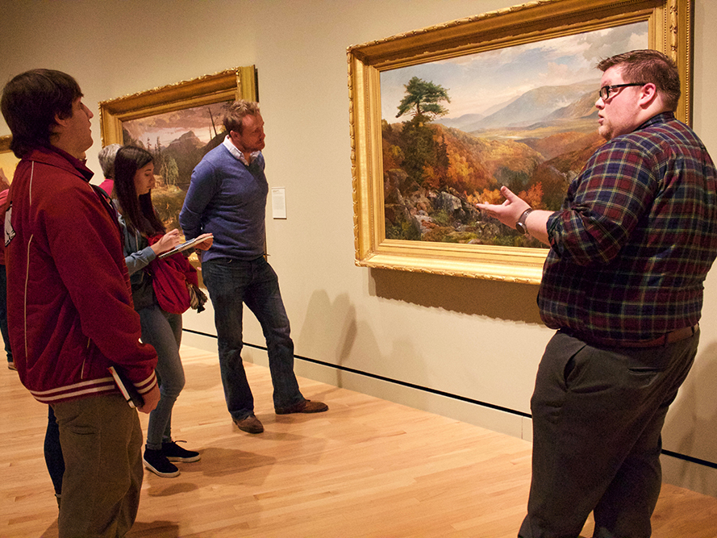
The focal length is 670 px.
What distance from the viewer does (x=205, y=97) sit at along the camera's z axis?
21.7 ft

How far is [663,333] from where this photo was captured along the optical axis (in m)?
2.22

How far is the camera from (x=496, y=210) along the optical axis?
8.01 feet

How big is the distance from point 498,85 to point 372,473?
250cm

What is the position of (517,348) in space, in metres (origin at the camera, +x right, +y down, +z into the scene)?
(1.02, 0.51, 4.30)

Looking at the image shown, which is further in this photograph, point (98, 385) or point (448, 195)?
point (448, 195)

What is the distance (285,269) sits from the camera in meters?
6.04

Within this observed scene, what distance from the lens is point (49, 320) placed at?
2.13m

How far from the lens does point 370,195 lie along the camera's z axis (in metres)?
5.07

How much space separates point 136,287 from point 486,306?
2.23 metres

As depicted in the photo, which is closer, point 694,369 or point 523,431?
point 694,369

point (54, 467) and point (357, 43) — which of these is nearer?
point (54, 467)

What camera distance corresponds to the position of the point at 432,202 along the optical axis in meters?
4.67

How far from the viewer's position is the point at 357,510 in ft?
11.2

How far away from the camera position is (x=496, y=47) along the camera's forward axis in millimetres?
4203

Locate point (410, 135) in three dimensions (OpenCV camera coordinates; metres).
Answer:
(0.37, -0.94, 4.75)

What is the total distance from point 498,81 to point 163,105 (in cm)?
420

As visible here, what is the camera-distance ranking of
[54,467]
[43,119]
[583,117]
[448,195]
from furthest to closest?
1. [448,195]
2. [583,117]
3. [54,467]
4. [43,119]

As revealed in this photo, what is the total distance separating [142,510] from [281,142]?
3407 mm

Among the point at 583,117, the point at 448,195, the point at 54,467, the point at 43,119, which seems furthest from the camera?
the point at 448,195

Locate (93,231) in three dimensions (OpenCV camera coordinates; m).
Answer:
(-0.83, -0.12, 2.09)

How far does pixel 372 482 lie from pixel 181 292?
1492 mm

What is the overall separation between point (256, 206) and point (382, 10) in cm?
169
